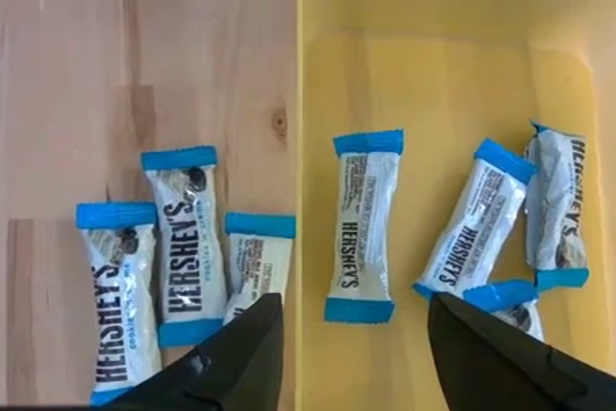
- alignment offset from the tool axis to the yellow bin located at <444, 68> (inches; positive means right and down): [2.1, -2.3]
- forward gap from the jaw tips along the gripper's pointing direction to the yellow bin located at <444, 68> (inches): 6.3
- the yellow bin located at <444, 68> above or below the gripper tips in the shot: above
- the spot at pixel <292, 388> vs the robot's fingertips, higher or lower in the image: lower
